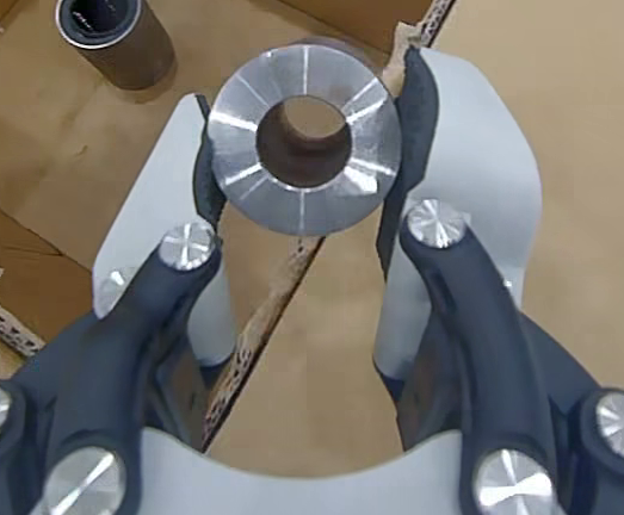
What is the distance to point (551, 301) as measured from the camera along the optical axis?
0.19 metres

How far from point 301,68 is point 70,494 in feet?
0.25

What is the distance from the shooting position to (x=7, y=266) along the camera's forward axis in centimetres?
26.4

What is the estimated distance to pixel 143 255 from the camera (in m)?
0.10

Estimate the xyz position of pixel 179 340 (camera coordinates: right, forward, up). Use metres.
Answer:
(-0.020, 0.091, -0.012)

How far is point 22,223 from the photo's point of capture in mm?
364

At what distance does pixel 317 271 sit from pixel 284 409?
4.3 centimetres

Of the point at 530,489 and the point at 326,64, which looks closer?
the point at 530,489

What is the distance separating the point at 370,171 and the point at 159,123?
29.1 cm

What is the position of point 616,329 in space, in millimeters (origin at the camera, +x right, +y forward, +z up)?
(92, 182, -23)

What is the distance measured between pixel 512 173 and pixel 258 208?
47 mm

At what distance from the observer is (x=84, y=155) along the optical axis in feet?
1.21

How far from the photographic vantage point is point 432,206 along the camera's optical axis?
8.8 cm

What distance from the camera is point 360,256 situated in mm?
199

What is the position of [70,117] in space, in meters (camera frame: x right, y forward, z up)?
(-0.163, 0.371, 0.090)

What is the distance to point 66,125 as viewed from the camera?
1.216ft

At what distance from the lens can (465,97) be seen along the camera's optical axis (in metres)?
0.10

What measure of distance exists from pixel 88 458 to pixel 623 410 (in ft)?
0.21

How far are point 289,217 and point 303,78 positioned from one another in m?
0.03
